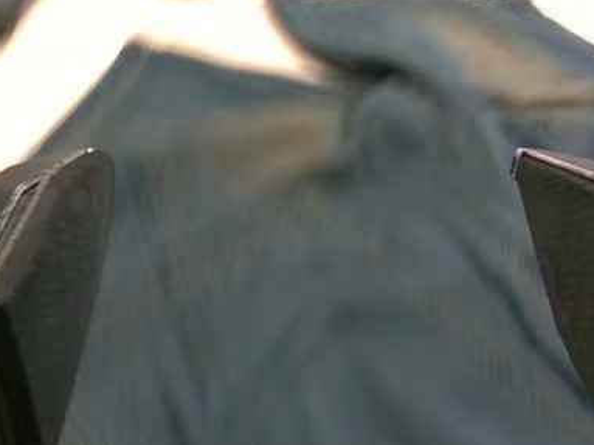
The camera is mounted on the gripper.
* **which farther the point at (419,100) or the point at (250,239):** The point at (419,100)
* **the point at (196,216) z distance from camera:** 25.4 cm
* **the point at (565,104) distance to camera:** 39.8 cm
